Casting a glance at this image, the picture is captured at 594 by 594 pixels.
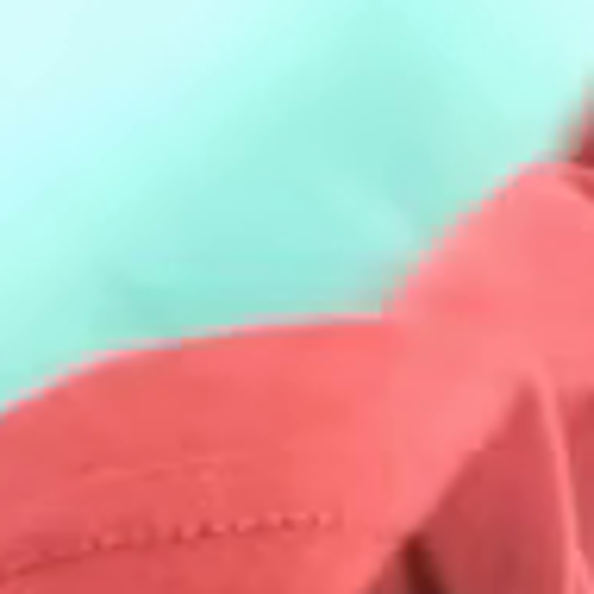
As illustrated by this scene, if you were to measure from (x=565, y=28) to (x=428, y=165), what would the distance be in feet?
0.302

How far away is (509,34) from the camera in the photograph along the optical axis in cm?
67.1

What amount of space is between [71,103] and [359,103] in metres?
0.124

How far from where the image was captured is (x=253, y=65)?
65.9 cm

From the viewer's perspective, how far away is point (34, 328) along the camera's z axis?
0.602m

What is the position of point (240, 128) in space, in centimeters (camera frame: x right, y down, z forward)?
(-2.4, -7.2, 64.7)

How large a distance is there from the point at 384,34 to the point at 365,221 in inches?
3.57

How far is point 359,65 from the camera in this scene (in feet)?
2.177

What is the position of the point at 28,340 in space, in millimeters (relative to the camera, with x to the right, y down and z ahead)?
(-108, 18, 600)

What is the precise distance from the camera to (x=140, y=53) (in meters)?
0.655

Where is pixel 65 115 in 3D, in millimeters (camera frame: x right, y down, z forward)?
(-99, -77, 641)

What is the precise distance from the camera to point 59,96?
25.38 inches

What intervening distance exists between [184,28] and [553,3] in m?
0.164

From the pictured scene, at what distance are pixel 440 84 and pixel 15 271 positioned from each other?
0.202 metres

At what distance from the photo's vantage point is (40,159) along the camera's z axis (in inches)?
24.88

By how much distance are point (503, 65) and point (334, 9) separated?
7.8cm

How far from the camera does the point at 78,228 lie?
0.621m

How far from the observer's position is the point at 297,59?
0.662m
